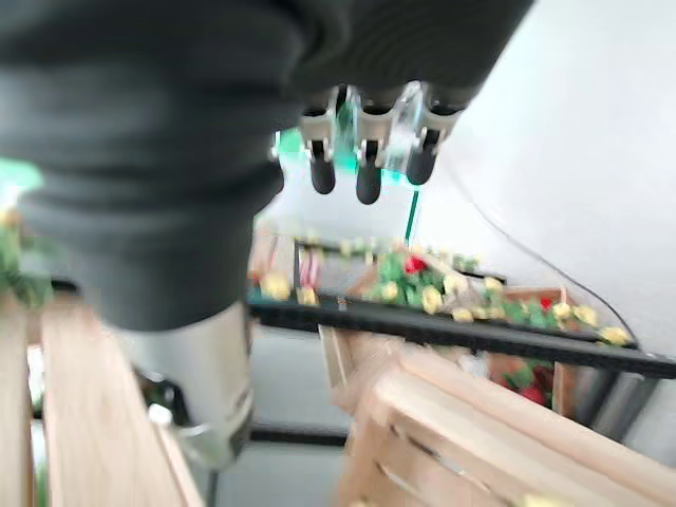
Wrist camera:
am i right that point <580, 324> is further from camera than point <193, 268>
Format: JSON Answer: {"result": true}
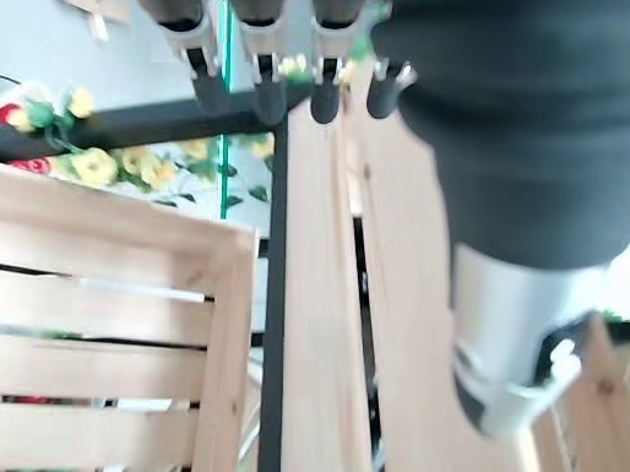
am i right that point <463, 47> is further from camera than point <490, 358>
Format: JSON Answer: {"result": false}
